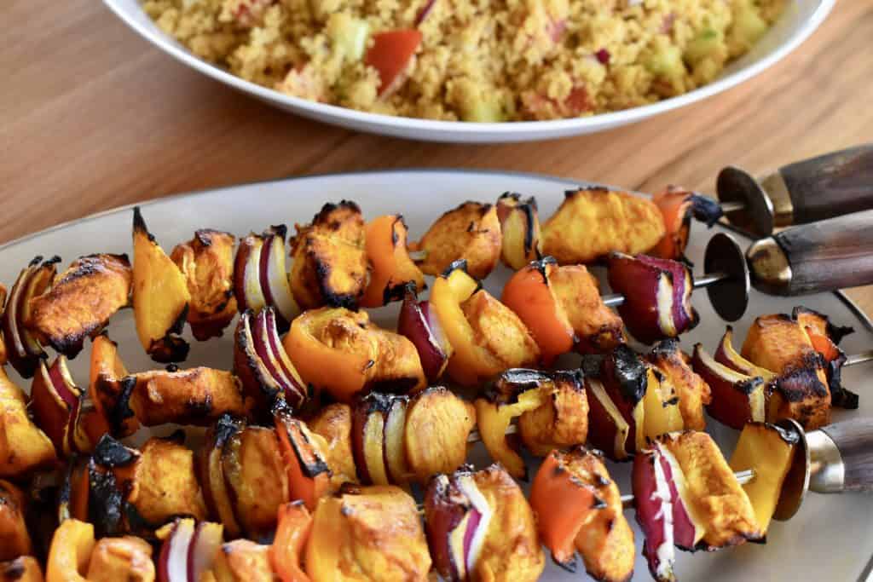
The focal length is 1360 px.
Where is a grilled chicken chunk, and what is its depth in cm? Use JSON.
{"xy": [185, 396], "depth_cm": 43.9}
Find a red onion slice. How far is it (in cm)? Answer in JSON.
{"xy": [277, 278], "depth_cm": 48.2}
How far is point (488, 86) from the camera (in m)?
0.60
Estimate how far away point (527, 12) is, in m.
0.60
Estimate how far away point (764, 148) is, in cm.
63.5
